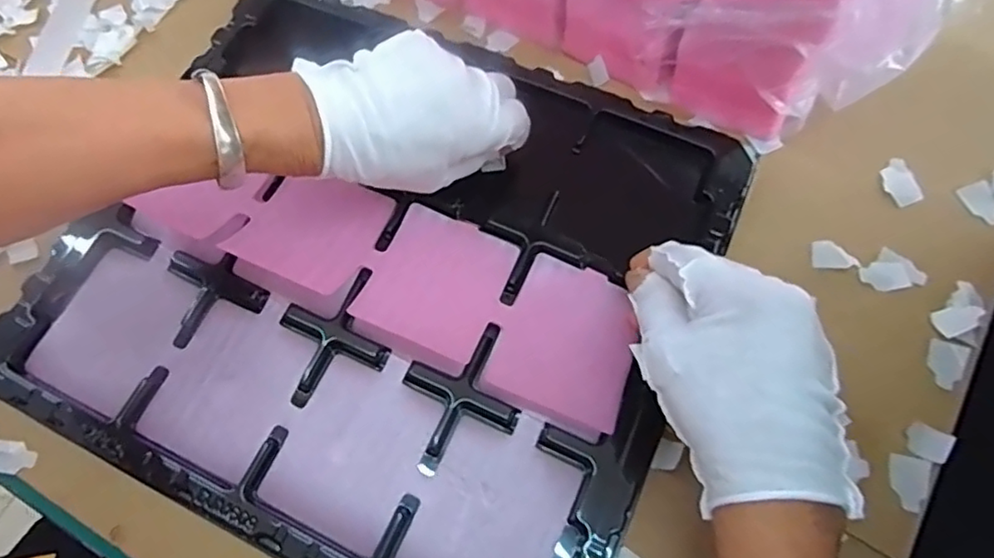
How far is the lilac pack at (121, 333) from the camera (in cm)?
37.5
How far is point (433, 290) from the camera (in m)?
0.348
